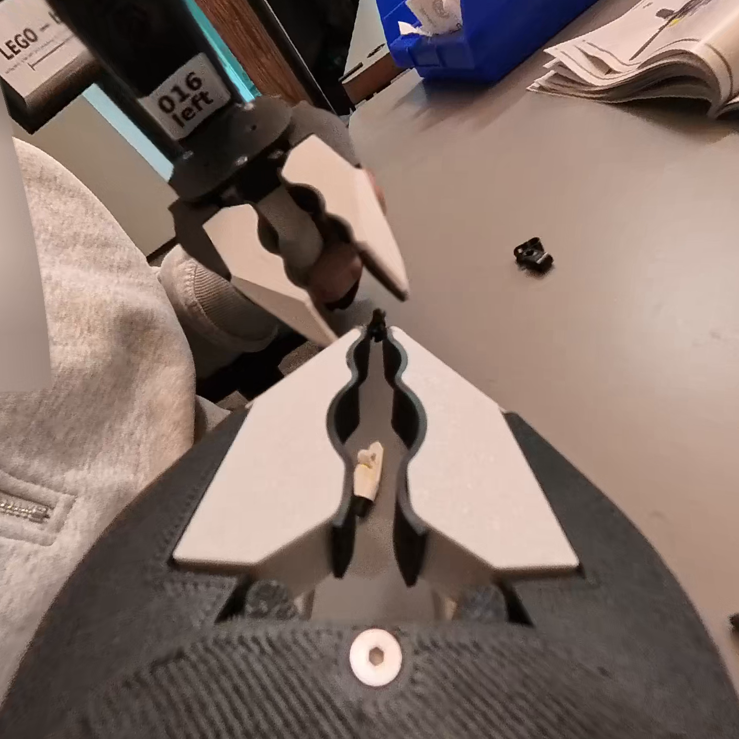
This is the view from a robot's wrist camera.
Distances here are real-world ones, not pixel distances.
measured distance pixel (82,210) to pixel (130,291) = 0.067 m
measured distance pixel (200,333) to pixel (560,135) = 0.308 m
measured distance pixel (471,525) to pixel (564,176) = 0.265 m
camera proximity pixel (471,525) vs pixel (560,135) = Pixel (471,525)
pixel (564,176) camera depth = 0.262 m
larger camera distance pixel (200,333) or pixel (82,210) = Pixel (200,333)
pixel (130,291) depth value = 0.270 m
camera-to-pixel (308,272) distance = 0.245 m
